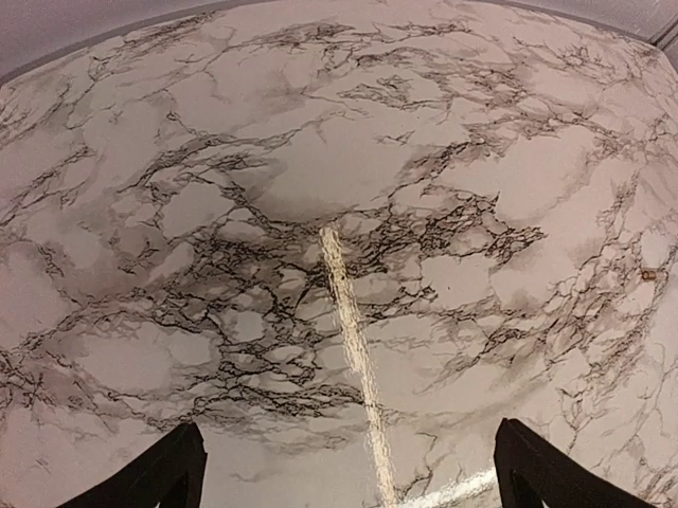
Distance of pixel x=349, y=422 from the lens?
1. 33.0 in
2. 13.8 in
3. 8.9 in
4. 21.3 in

3

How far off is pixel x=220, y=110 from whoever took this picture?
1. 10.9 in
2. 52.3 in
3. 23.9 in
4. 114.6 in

1

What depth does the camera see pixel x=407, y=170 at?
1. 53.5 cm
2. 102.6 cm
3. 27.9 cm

3

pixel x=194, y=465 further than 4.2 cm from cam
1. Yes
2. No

1

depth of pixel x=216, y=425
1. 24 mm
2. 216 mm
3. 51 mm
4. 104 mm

2

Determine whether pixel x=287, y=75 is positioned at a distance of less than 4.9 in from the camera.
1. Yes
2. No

2

